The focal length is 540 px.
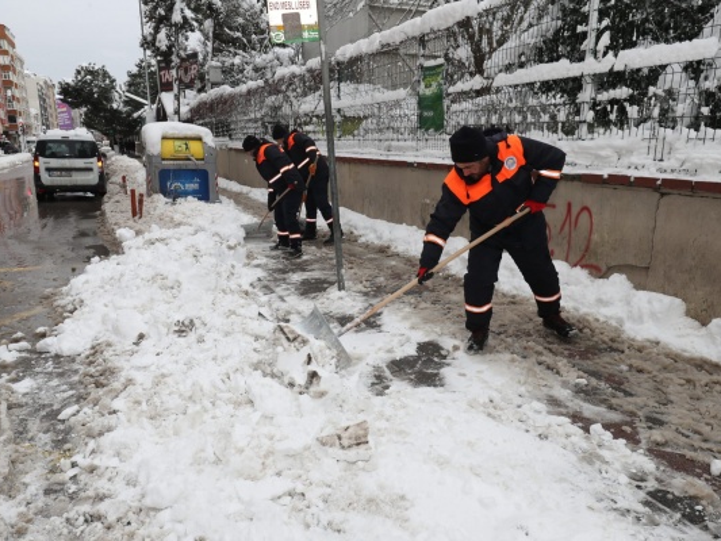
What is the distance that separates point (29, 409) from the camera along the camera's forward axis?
10.9ft

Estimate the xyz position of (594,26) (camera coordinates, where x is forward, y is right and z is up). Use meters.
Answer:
(5.26, 2.26, 2.36)

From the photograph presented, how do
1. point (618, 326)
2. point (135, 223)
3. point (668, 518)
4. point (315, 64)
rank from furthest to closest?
point (315, 64) → point (135, 223) → point (618, 326) → point (668, 518)

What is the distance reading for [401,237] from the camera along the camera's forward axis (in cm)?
770

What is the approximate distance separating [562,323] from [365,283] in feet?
7.56

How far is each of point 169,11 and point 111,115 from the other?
69.7ft

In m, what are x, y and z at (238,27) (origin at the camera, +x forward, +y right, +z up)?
(32.18, -7.30, 14.54)

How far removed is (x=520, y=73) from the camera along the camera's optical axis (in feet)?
20.2

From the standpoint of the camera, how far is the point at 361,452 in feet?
8.70

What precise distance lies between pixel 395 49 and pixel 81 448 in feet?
23.6

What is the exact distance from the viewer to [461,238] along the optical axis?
22.2 ft

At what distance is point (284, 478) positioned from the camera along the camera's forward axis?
2.48 metres

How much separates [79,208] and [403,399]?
11927 millimetres

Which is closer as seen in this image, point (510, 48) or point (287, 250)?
point (510, 48)

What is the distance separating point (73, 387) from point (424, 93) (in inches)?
237

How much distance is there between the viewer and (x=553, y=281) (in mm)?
4052

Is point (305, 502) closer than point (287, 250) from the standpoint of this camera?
Yes

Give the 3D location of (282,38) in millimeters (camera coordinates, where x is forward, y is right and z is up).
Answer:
(4640, -678, 2000)

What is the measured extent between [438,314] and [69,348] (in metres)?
3.05

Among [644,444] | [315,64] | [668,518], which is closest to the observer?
[668,518]

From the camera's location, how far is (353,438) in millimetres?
2711

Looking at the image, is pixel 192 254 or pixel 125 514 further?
pixel 192 254

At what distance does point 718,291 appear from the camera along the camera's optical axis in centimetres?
407
